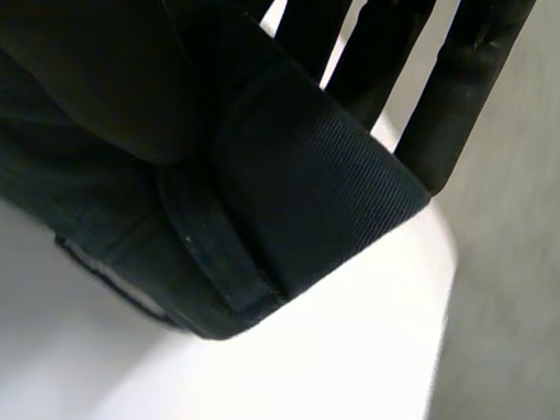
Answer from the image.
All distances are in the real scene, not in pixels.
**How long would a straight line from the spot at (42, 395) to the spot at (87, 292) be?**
Roughly 4.4cm.

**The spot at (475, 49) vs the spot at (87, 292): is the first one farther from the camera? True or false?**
False.

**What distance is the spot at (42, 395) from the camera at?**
Roughly 18.4cm.

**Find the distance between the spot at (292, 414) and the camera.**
Roughly 28.8cm.

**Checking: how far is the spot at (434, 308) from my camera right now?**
Roughly 52.5cm.

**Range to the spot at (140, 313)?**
Roughly 23.0cm.

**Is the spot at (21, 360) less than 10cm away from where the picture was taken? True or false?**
False.

